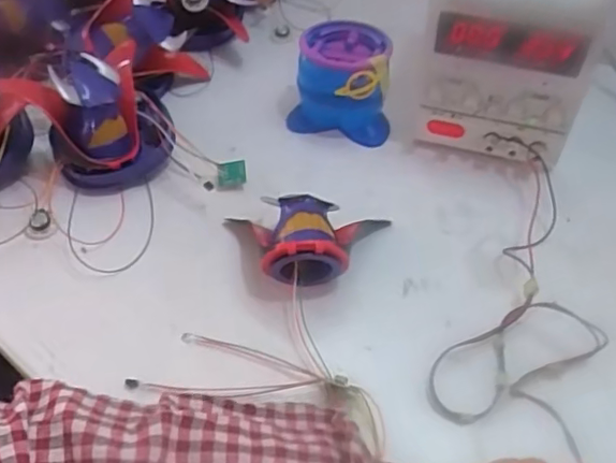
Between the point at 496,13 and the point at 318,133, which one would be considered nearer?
the point at 496,13

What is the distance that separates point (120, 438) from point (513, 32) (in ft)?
1.294

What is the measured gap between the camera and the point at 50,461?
26.0 cm

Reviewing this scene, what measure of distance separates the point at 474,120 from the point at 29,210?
1.218ft

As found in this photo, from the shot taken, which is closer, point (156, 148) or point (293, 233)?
point (293, 233)

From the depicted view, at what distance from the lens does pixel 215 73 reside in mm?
651

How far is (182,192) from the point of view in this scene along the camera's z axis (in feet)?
1.742

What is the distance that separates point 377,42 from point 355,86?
4.9 centimetres

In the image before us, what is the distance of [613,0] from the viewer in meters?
0.607

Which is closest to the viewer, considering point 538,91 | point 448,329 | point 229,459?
point 229,459

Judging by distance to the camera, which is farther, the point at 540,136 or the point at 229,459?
the point at 540,136

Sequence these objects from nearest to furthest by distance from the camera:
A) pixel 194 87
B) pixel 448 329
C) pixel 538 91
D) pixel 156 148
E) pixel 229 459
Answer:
pixel 229 459 → pixel 448 329 → pixel 538 91 → pixel 156 148 → pixel 194 87

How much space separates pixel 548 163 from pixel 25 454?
44.7 centimetres

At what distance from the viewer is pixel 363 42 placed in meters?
0.549

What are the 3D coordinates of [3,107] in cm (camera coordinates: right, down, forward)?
(-26.1, -10.6, 52.9)

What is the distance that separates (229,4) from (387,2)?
223 millimetres

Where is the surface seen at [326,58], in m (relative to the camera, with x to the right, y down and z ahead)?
(0.017, -0.155, 0.558)

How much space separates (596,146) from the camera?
53.5cm

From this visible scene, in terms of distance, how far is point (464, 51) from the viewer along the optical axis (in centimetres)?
49.2

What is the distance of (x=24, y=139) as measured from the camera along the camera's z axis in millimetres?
534

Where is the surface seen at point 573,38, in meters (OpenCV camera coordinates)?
(0.195, -0.142, 0.458)

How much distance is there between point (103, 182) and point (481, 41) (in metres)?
0.326

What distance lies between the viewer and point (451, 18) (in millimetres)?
472
